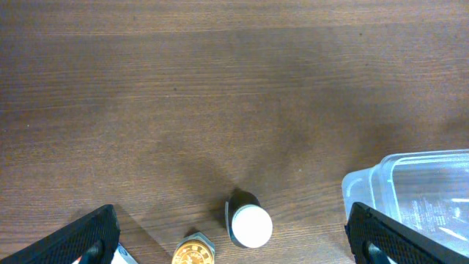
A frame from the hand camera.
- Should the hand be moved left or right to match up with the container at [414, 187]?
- Confirmed: right.
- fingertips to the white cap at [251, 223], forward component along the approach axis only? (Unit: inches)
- 2.4 inches from the fingertips.
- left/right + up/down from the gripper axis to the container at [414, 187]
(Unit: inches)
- The gripper should go 9.3 inches right and 5.1 inches down.
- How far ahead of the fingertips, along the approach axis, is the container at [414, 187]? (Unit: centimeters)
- Around 17.7 centimeters to go.
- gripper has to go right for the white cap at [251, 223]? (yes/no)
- yes
